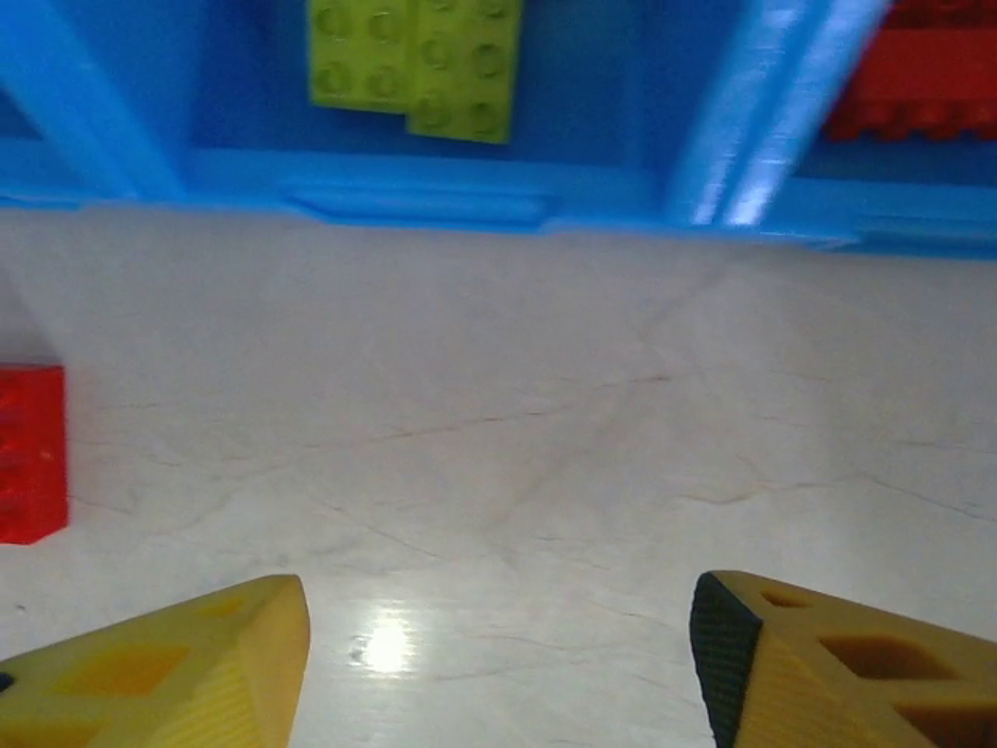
If the photo is rotated 90 degrees clockwise, which ends up farther left: the red lego at (33, 390) or the lime-green brick at (465, 38)?
Options: the lime-green brick | the red lego
the red lego
In this frame rotated by 180 degrees, is the lime-green brick at (465, 38) to the left or right of the red lego at (33, 390)?
Options: left | right
left
Which side of the gripper, from the camera's view, would a correct description put the red lego at (33, 390) on, left or right?
Options: right | left
left
